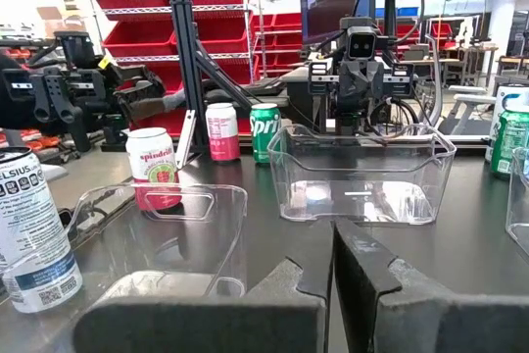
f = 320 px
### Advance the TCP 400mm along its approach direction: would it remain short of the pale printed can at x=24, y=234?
no

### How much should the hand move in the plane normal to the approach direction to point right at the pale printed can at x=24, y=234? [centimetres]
left by 26.1 and down by 9.3

